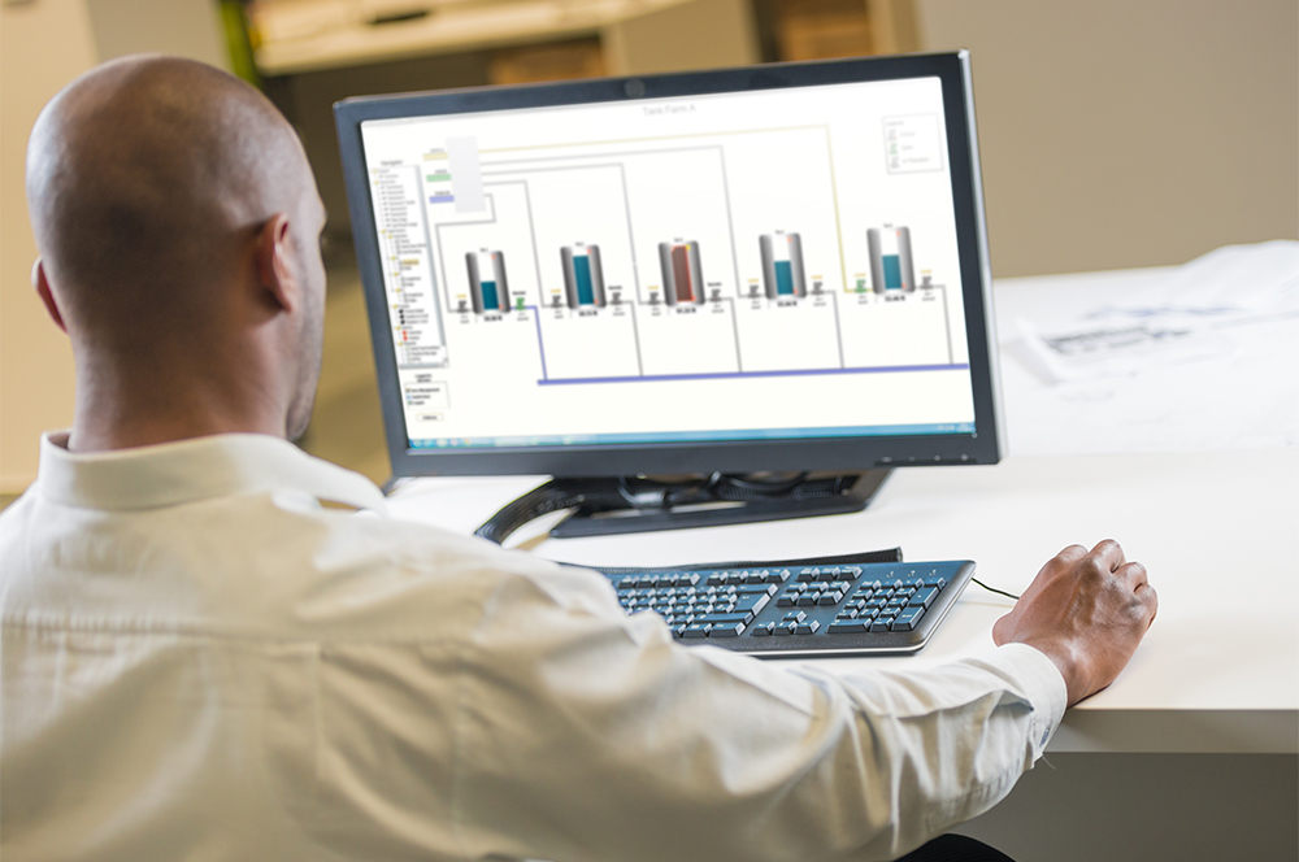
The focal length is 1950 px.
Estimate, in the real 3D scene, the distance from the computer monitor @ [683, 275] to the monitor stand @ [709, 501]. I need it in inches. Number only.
8.1
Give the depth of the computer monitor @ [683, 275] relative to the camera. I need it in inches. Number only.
62.7
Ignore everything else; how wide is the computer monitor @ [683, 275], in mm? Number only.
516
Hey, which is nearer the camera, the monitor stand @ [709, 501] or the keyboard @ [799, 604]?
keyboard
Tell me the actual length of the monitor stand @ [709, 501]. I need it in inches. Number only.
11.0
